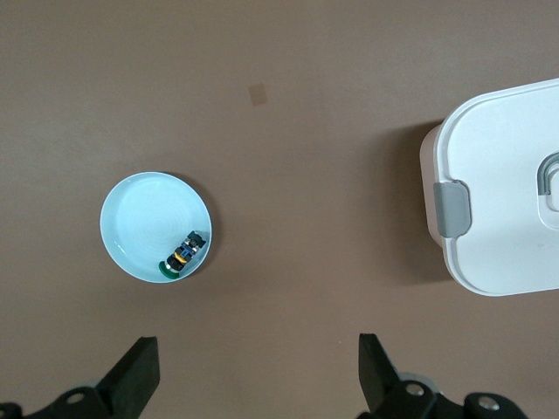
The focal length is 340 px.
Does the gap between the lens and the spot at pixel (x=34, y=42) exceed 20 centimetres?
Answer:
yep
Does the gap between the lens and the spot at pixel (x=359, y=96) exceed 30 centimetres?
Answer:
yep
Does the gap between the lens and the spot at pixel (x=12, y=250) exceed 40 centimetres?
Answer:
yep
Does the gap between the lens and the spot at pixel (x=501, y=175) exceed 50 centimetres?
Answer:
nope
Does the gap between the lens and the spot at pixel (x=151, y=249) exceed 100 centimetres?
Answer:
nope
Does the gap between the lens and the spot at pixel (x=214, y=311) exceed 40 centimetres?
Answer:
yep
